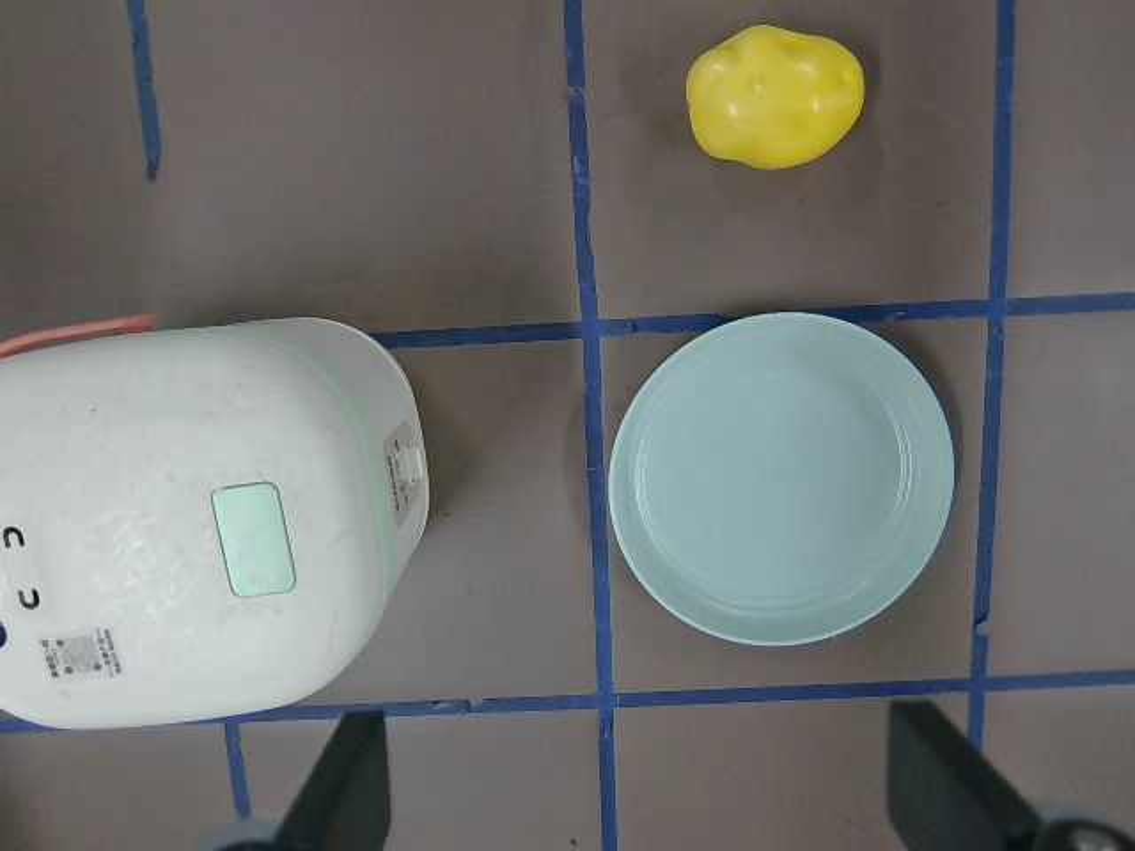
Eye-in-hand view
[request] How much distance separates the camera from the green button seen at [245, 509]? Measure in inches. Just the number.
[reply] 12.5
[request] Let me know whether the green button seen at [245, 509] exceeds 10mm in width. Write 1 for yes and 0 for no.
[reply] 1
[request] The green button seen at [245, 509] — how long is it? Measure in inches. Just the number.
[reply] 1.8
